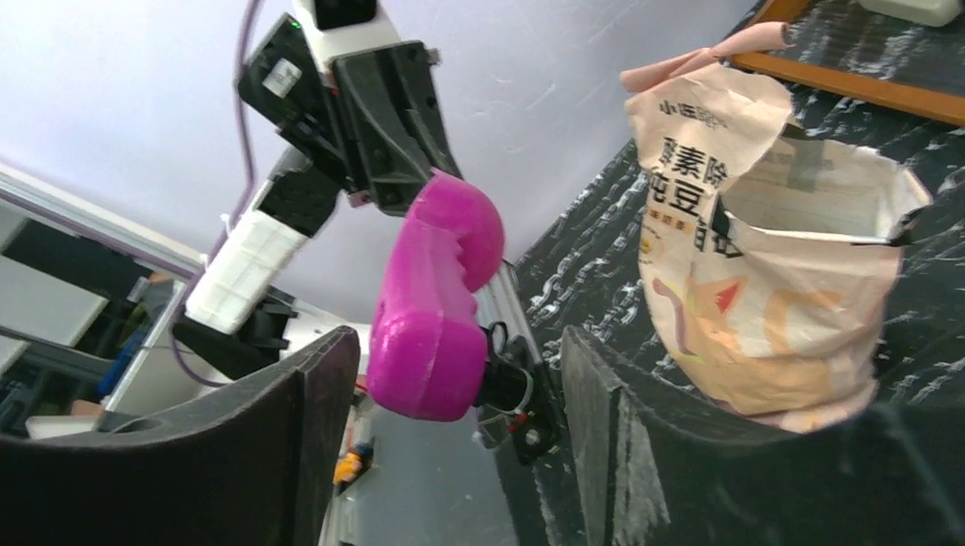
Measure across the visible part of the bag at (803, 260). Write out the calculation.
Real size ≈ 19.0 cm
Edge pixels: (644, 214), (891, 286)
Size in the image = √((891 − 644)² + (286 − 214)²) = 257 px
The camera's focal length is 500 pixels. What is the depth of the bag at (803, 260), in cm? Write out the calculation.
Depth = focal length × real size / size in the image = 500 × 19.0 / 257 = 37.0 cm
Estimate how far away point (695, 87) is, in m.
0.339
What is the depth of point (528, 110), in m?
0.777
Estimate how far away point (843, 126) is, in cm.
49.6
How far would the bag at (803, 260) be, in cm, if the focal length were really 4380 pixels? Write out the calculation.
Depth = focal length × real size / size in the image = 4380 × 19.0 / 257 = 323.8 cm
